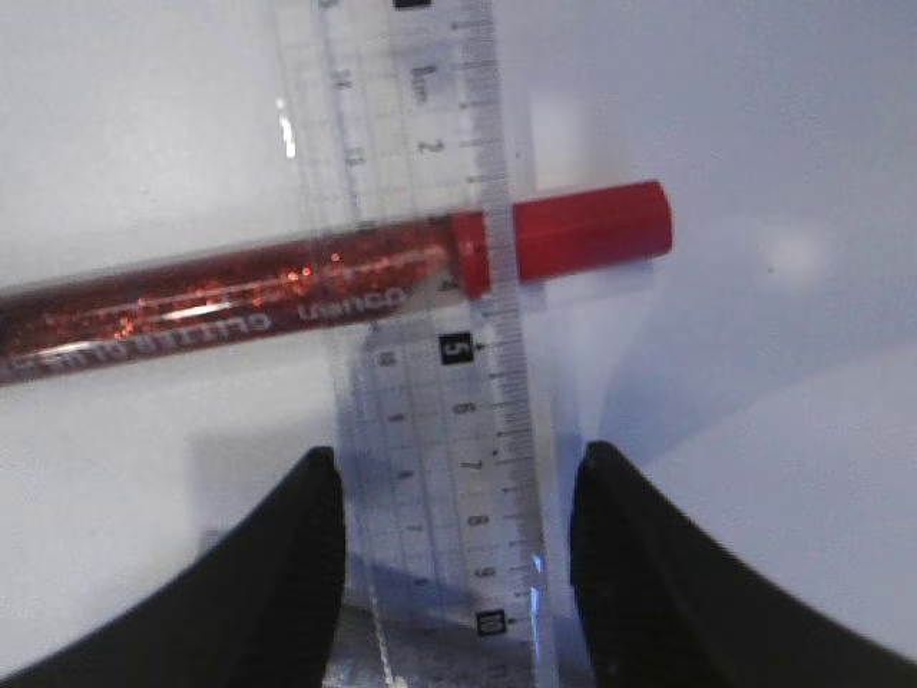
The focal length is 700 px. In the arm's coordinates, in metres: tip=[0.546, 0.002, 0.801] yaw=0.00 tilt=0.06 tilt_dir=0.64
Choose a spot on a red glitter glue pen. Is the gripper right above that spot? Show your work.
Red glitter glue pen: pixel (228, 301)
Where the gripper would land: (454, 463)
Error right in the picture ≈ -0.035 m
Error up in the picture ≈ 0.031 m
Picture right, in the arm's axes = (cos(yaw), sin(yaw)) = (cos(0.00), sin(0.00)) = (1.000, 0.000)
Picture up, in the arm's axes = (-sin(yaw), cos(yaw)) = (0.000, 1.000)
Move = error right × picture right + error up × picture up = -0.035 × (1.000, 0.000) + 0.031 × (0.000, 1.000) = (-0.035, 0.031) m
Target = tip + move = (0.546, 0.002) + (-0.035, 0.031) = (0.511, 0.033) m
Length of the move = √((-0.035)² + 0.031²) = 0.047 m
Lined up (within 0.02 m)? 0.047 ≥ 0.02, so no
